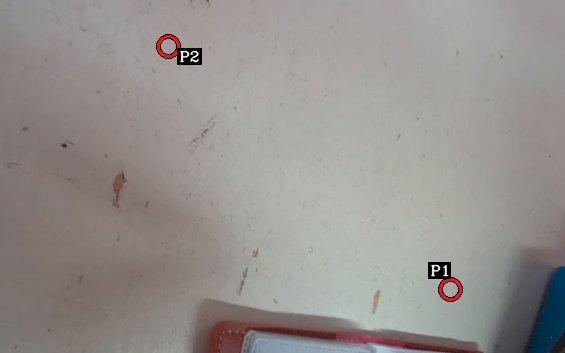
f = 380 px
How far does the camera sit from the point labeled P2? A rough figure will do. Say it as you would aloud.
Thirteen centimetres.
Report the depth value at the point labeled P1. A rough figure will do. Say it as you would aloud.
Twenty centimetres.
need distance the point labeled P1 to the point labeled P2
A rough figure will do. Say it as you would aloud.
Seventeen centimetres.
